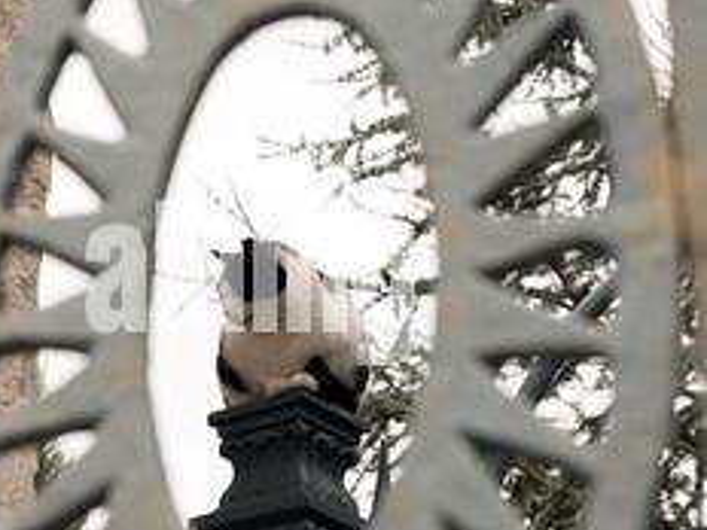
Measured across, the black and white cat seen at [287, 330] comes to 23.5 cm.
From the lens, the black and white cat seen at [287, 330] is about 408.1 cm away.
